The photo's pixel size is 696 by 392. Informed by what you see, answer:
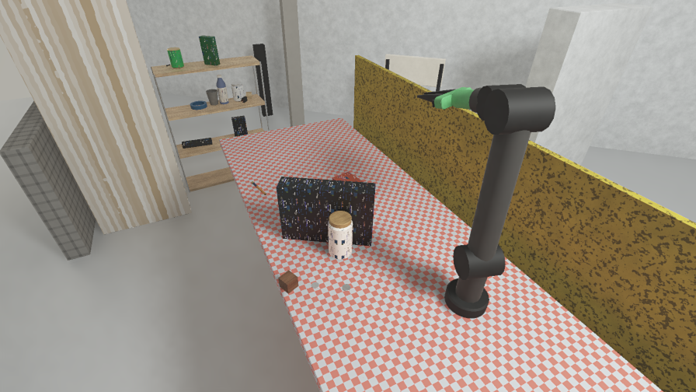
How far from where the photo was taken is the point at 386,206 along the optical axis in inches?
47.05

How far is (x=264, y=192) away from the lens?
1.240 metres

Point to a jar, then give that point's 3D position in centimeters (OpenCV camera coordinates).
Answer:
(340, 234), at (-2.0, 10.2, 92.7)

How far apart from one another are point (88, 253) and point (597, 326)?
7.872ft

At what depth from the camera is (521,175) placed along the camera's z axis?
38.46 inches

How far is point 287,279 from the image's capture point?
881mm

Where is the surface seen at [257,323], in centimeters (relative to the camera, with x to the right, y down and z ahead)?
(-43.0, 60.7, 165.7)

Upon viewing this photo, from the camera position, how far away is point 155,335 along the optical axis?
160.1cm

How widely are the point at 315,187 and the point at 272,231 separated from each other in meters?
0.241

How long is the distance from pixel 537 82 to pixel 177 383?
2234 mm

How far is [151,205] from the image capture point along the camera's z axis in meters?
2.187

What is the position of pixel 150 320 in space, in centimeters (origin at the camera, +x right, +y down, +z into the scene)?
(-94.4, 59.5, 166.4)

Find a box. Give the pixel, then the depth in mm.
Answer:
(319,203), 963 mm

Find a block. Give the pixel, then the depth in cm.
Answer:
(288, 281), 87.5 cm

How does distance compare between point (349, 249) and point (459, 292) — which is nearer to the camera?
point (459, 292)

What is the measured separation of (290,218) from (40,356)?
1423 millimetres

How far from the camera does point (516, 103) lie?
565mm

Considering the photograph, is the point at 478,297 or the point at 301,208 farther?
the point at 301,208

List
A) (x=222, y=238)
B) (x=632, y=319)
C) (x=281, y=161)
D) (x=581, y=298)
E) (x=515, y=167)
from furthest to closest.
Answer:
(x=222, y=238) → (x=281, y=161) → (x=581, y=298) → (x=632, y=319) → (x=515, y=167)

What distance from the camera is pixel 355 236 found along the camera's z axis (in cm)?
101.9
